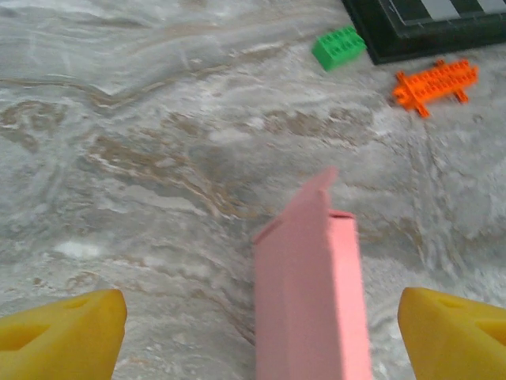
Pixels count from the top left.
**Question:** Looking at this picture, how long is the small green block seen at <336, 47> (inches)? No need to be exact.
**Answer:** 2

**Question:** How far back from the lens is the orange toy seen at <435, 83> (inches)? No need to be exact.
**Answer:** 13

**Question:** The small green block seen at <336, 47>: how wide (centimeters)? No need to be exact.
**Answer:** 4

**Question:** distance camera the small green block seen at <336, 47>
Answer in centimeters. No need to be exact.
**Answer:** 32

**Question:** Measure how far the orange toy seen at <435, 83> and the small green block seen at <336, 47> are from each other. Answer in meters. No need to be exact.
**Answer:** 0.12

